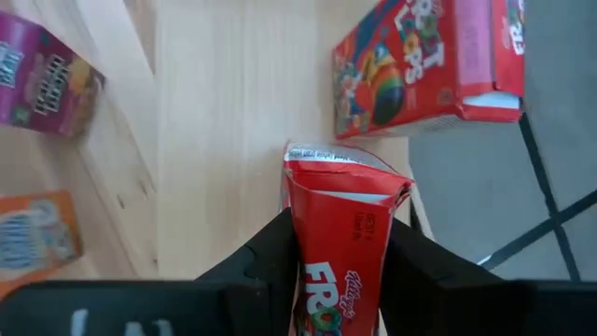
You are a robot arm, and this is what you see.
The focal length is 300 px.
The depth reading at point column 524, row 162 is 150.7 cm.
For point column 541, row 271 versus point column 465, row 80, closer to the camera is point column 465, row 80.
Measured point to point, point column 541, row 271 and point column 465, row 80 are 192.3 cm apart.
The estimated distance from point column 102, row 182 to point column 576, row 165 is 213.4 cm.
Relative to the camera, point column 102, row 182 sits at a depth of 31.8 cm.
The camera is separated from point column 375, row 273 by 7.6 cm.
